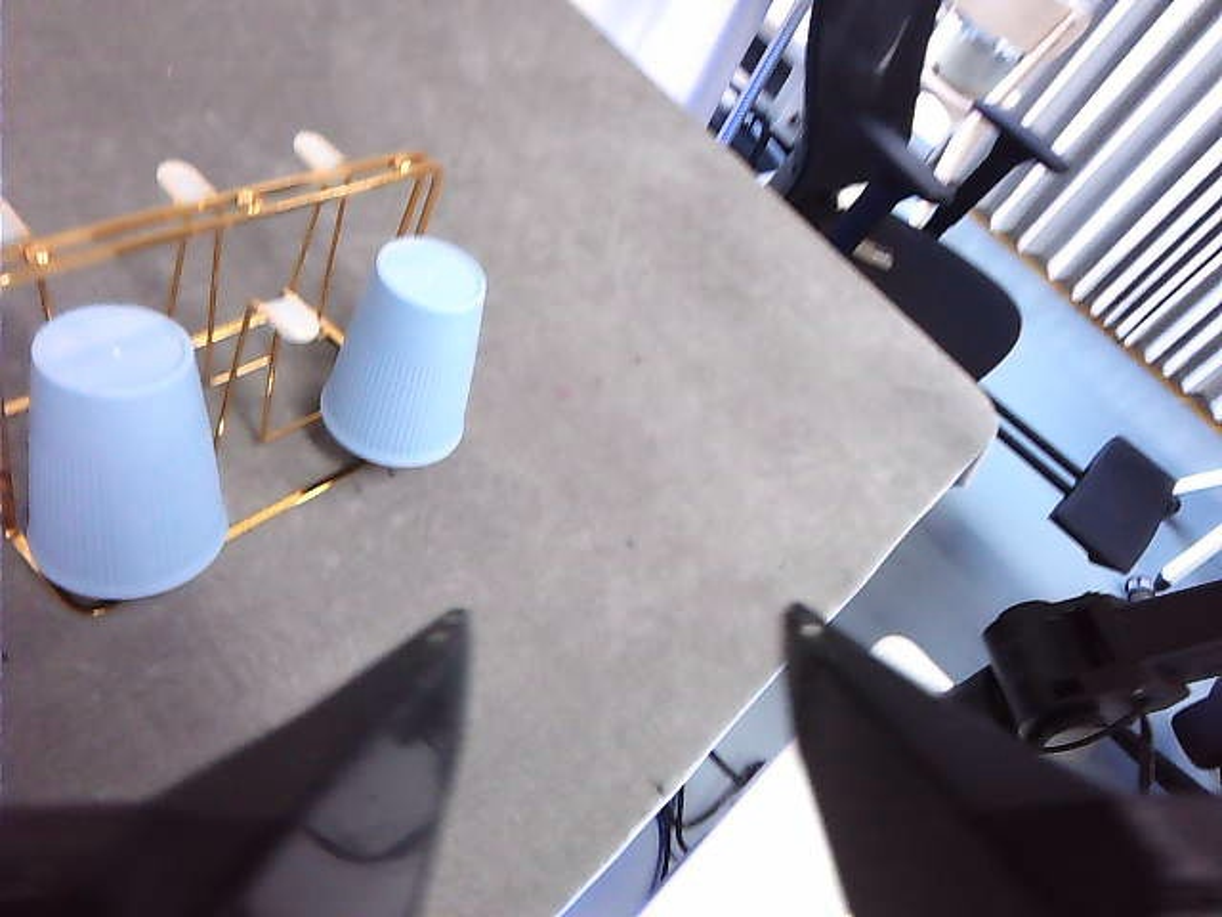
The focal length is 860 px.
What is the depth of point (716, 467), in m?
0.678
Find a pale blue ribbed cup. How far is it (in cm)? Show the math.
Location: (396, 390)
Edges: (384, 466), (421, 237)
Apparent span = √((421 - 384)² + (466 - 237)²) = 232 px
Physical span ≈ 13.4 cm
Distance = focal length × physical span / apparent span = 860 × 13.4 / 232 = 49.7 cm
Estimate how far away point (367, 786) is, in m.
0.092
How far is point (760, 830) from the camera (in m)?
0.503
